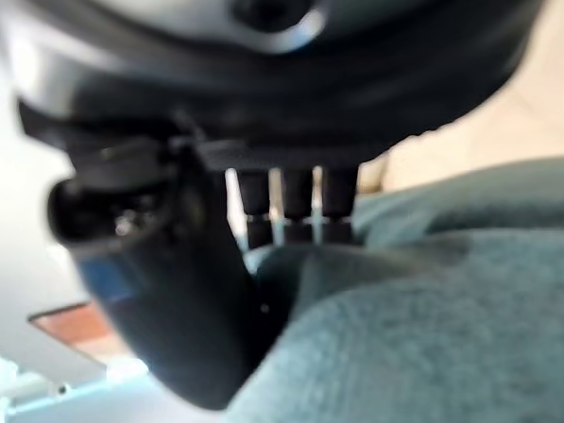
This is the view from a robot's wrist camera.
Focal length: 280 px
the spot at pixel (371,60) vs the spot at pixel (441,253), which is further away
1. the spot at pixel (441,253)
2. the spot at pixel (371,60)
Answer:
1
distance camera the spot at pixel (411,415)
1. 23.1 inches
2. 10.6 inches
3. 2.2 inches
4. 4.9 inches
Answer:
3
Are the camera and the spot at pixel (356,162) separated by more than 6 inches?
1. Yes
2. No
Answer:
2
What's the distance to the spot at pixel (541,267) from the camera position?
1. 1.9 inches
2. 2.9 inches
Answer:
2
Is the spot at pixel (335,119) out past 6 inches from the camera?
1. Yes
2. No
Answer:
2
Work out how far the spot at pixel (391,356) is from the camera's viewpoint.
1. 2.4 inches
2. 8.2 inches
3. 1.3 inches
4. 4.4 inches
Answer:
1
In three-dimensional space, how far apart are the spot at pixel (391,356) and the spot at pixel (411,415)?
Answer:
0.5 inches
